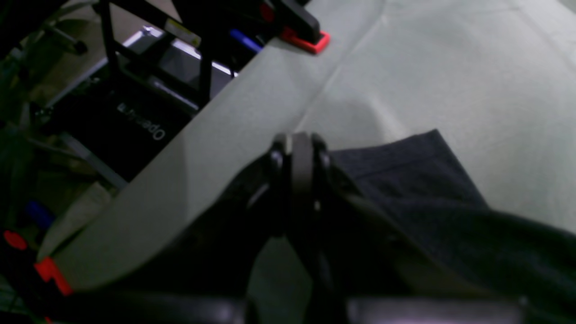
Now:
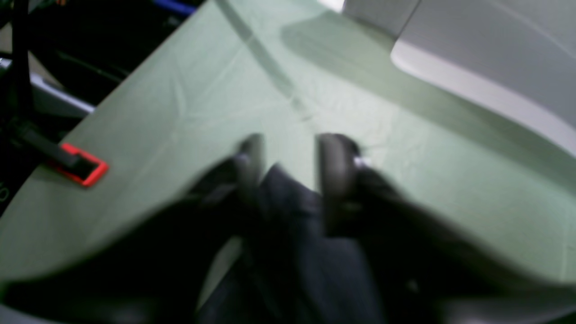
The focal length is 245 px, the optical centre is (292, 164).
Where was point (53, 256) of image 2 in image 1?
[297, 97]
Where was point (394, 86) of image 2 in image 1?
out of view
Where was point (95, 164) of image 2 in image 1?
[322, 35]
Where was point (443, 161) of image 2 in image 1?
out of view
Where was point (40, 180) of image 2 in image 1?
[276, 47]
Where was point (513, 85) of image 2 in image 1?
out of view
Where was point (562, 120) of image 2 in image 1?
out of view
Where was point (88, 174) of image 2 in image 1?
[317, 41]
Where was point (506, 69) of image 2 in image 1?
out of view
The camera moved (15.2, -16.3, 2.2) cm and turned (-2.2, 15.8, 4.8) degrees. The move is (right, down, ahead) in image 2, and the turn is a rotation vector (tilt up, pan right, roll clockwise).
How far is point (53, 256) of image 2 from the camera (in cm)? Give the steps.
Match in image 1: (297, 97)
Lens distortion: small
Without the rotation = (297, 97) rotated by (2.2, -15.8, -4.8) degrees = (221, 87)
Disparity in y = 87 − 256 = -169 px
Pixels from centre = 87 − 164 = -77 px
Depth = (focal length × move down − pixels from centre × move ahead) / disparity = (245 × (-16.3) − (-77) × 2.2) / (-169) = (-3993.5 − (-169.4)) / (-169) = -3824.1 / (-169) = 22.6 cm
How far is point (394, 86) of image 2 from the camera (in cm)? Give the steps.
Match in image 1: out of view, so can't triangulate
Depth by eye ≈ 37.1 cm
